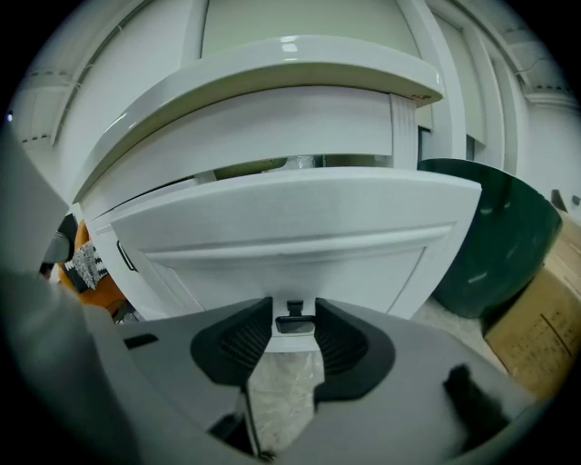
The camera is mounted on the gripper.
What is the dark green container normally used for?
A container like that is normally used as a bin for holding rubbish or other items.
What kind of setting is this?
It is an indoor room with white built-in cabinetry and a light-coloured floor.
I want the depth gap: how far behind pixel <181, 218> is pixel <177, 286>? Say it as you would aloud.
one inch
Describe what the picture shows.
A fisheye view shows a gripper with black fingers in front of a white cabinet whose door is tilted open, with a dark green bin and a cardboard box to the right.
